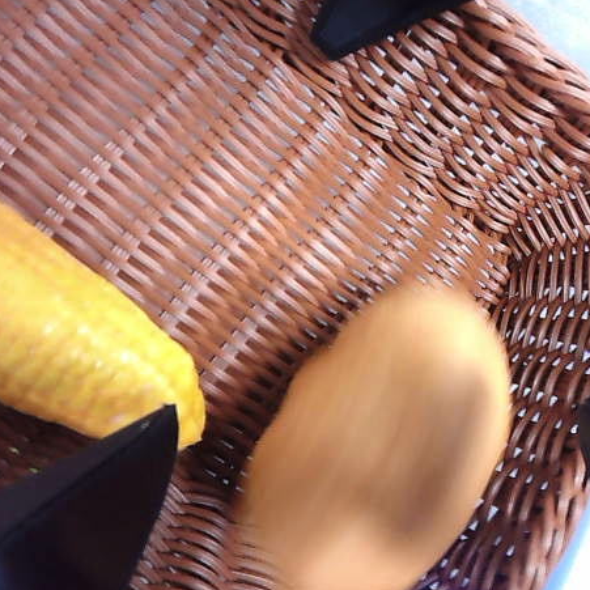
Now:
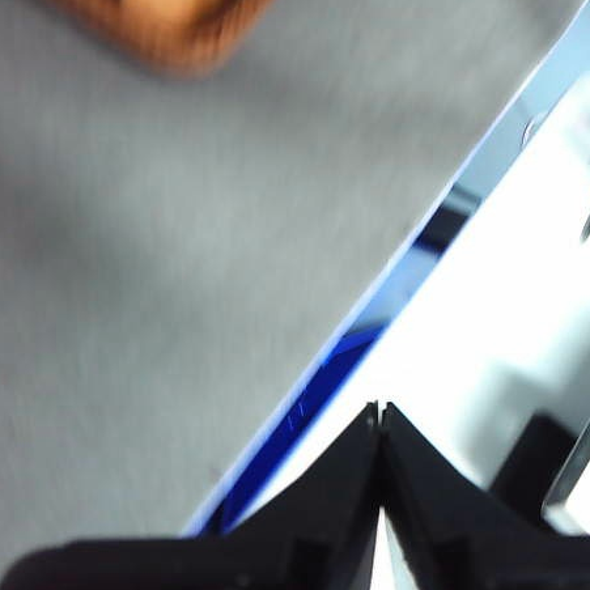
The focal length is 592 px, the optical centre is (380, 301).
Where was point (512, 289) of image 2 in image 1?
out of view
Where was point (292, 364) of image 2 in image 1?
out of view
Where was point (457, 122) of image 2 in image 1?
hidden
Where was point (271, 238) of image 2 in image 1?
out of view
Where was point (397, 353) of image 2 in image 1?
out of view
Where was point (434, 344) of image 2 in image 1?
out of view
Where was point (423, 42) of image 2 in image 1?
hidden
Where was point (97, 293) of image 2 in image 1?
out of view
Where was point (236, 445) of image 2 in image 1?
out of view
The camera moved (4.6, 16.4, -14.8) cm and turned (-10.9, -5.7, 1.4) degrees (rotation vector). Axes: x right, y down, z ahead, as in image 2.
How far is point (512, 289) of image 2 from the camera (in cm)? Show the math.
In image 1: out of view, so can't triangulate
Depth by eye ~ 46.3 cm
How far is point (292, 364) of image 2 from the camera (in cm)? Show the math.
In image 1: out of view, so can't triangulate
Depth by eye ~ 40.3 cm
